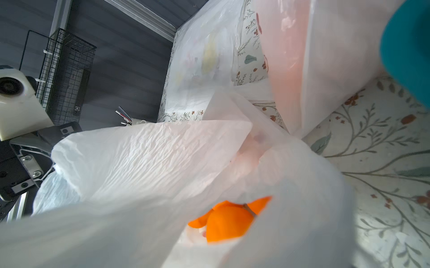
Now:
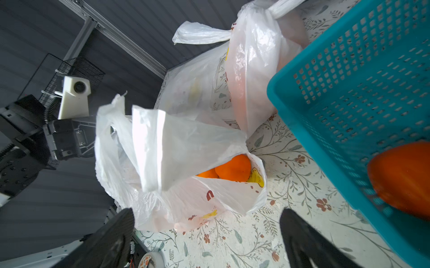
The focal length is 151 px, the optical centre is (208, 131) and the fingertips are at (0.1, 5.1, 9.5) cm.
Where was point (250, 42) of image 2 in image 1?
out of view
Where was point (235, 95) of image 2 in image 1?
[279, 63]
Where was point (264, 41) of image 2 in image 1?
out of view
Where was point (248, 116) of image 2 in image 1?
[306, 102]
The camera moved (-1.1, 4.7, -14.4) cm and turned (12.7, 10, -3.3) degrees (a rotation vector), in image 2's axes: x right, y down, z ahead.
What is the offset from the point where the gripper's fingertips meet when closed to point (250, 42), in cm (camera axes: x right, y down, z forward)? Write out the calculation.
Same point in image 1: out of view, so can't triangulate
Estimated depth ≈ 25.9 cm
Right of the camera ≈ 7.2 cm
Down from the camera ≈ -14.3 cm
From the fingertips = (right, down, depth) - fingertips = (7.2, -14.3, 25.9) - (0.1, 5.1, 9.5) = (7.1, -19.4, 16.4) cm
Is that point where the fingertips would close? no
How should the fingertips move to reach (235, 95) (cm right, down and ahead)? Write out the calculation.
Same point in image 1: (279, 63)
Lens distortion: small
With the camera's turn undone = (279, 63) rotated by (-12.7, -10, 3.3) degrees = (248, 106)
Shift in x = 248 - 235 = 13 px
Pixels from centre = 248 - 208 = 40 px
Depth = (focal length · move right - pixels from centre · move ahead) / shift = (151 · (-1.1) - 40 · (-14.4)) / 13 = (-166.1 - (-576)) / 13 = 409.9 / 13 = 31.5 cm
Right of the camera ≈ 5.6 cm
Down from the camera ≈ -7.1 cm
From the fingertips = (right, down, depth) - fingertips = (5.6, -7.1, 31.5) - (0.1, 5.1, 9.5) = (5.5, -12.2, 22.0) cm
Is that point where the fingertips would close? no
